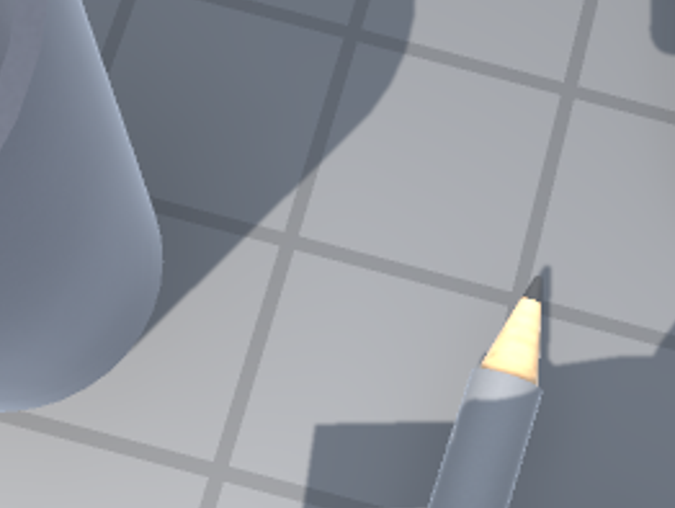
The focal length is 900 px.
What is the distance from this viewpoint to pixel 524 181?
0.187 metres

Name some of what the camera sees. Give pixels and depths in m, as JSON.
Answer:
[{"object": "marker", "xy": [472, 493], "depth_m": 0.156}]

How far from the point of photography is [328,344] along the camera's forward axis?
17.9 centimetres

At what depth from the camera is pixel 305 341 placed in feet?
0.589

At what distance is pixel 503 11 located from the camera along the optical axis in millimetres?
198

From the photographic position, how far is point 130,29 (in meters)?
0.201

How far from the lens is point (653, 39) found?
194 millimetres
